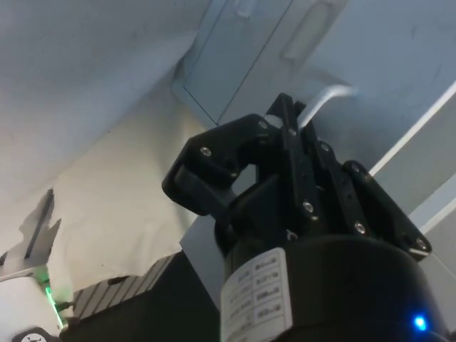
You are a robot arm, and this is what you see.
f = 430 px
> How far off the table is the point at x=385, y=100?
Its height is 24.4 centimetres.
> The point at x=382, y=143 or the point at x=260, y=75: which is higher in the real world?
It's the point at x=382, y=143.
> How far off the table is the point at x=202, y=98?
It's 5.3 centimetres up.
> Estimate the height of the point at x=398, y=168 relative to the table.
It's 28.7 centimetres up.
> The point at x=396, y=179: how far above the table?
It's 29.3 centimetres up.
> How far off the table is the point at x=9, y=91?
Its height is 0.0 centimetres.
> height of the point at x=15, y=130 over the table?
Its height is 0.0 centimetres.
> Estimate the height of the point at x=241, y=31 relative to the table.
Its height is 5.6 centimetres.
